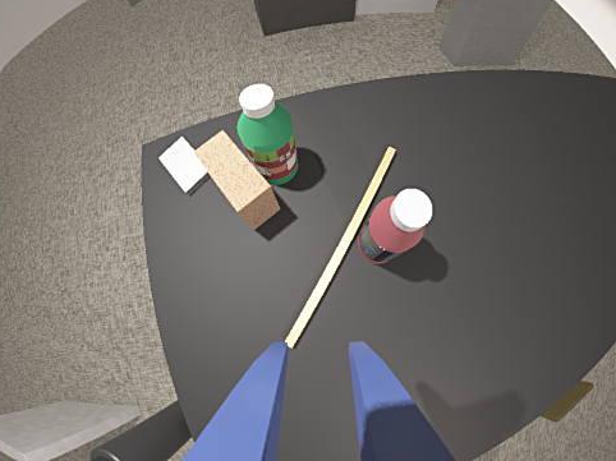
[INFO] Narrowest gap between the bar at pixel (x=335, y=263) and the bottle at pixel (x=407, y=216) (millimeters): 5 mm
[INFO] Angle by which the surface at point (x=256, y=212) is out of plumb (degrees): 0 deg
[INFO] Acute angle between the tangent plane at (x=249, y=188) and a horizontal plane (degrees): 0 deg
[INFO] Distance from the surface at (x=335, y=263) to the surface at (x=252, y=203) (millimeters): 113 mm
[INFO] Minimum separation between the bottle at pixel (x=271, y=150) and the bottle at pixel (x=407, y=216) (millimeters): 108 mm
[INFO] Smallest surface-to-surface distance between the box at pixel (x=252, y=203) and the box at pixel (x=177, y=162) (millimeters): 8 mm
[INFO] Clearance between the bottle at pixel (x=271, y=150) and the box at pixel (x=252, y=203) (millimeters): 5 mm
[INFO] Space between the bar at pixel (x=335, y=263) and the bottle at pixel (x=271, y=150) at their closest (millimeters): 90 mm
